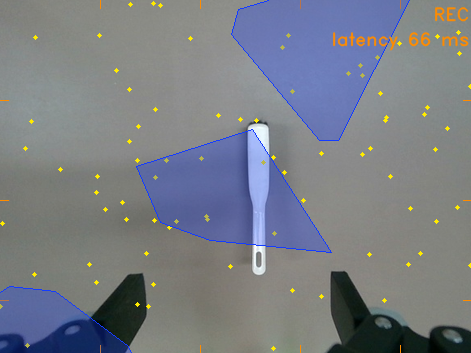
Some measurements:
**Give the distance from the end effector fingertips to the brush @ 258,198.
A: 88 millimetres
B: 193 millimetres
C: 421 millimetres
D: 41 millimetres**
C

